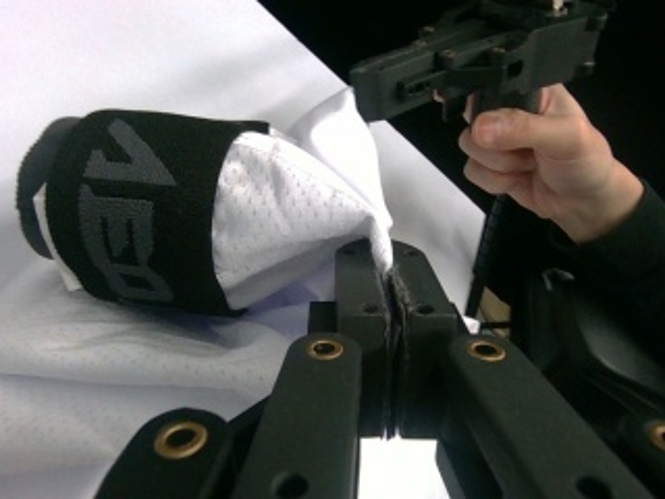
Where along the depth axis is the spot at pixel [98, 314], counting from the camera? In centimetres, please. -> 16.1 cm
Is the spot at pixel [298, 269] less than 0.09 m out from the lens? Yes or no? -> no
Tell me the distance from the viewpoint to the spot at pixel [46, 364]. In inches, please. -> 5.3 in
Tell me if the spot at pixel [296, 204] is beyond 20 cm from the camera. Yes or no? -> no
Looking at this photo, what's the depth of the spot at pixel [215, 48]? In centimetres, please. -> 32.9 cm
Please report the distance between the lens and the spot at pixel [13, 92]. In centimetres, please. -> 20.3 cm
